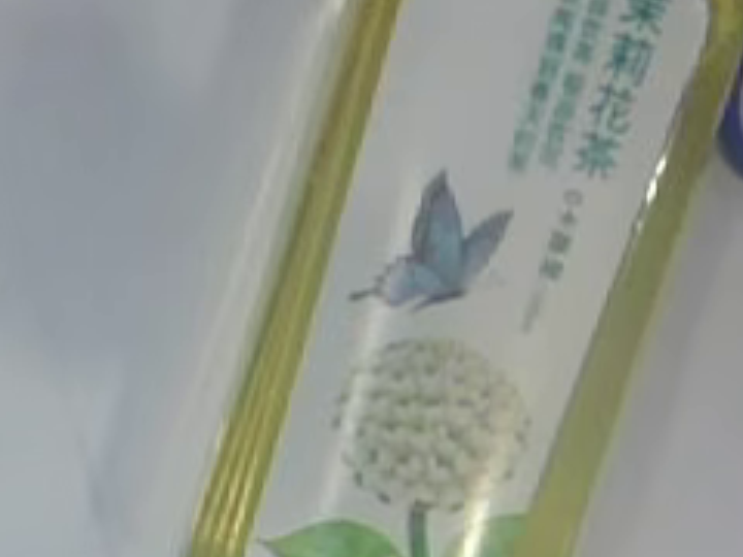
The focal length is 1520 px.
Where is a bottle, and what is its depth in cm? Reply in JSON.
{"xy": [546, 17], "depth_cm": 21.5}
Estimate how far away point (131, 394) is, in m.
0.28
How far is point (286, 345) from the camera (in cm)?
22.5
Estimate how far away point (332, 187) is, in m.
0.22
